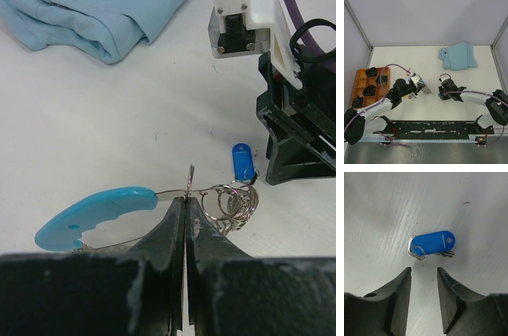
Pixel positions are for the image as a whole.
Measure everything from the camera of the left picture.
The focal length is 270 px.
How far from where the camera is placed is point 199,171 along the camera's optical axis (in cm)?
30.8

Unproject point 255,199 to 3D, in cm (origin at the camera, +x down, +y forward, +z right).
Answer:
(3.4, 28.8, 9.5)

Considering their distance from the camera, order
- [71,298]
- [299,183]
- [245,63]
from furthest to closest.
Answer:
[245,63] → [299,183] → [71,298]

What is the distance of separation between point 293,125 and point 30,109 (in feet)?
1.047

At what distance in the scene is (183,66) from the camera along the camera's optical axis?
1.249ft

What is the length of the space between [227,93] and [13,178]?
277 mm

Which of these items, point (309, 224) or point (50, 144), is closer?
point (309, 224)

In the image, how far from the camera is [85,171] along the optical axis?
31.7 centimetres

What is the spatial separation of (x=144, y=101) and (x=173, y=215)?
26.8 cm

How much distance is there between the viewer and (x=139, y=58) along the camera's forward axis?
392 millimetres

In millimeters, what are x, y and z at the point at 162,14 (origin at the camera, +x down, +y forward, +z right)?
(-219, 388, -7)

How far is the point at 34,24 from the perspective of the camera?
395mm

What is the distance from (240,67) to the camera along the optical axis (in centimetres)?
37.5

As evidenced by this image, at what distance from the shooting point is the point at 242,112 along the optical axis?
34.1 centimetres

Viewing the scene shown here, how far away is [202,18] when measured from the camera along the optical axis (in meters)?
0.424

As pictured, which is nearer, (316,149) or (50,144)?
(316,149)

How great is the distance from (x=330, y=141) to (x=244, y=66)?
0.709 ft
